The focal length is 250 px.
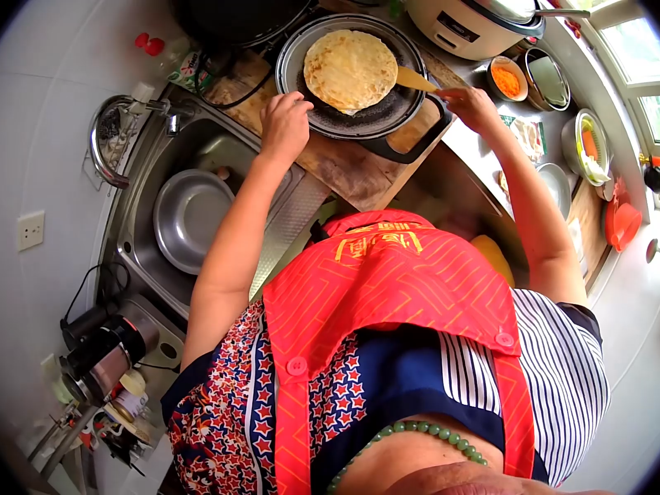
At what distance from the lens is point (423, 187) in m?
1.330

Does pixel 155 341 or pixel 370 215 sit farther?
pixel 155 341

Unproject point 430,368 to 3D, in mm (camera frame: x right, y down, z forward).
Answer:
(70, 84, 153)

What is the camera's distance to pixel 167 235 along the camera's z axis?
73.5 cm

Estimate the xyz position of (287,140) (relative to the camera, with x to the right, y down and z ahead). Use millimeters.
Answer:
(-63, -160, 354)

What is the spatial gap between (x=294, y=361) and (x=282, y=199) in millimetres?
439

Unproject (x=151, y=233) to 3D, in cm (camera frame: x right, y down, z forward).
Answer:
(-61.3, -4.9, 71.8)

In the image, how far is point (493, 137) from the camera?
30.6 cm

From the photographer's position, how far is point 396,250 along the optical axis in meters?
0.221

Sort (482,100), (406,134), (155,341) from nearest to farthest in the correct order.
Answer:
(482,100) < (406,134) < (155,341)

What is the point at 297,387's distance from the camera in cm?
16.8

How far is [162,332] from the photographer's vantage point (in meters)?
0.620

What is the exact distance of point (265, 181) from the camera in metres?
0.355

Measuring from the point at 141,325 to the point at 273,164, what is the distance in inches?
24.42

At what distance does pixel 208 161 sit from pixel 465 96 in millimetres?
751

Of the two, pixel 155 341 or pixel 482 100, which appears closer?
pixel 482 100

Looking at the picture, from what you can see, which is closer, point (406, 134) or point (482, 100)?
point (482, 100)

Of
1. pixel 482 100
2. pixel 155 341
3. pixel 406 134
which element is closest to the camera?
pixel 482 100

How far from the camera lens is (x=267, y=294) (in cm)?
26.2

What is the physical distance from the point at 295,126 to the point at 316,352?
0.319 metres

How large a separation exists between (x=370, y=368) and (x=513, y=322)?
0.421 ft

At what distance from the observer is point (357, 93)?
1.432 feet

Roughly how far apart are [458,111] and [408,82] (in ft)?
0.418
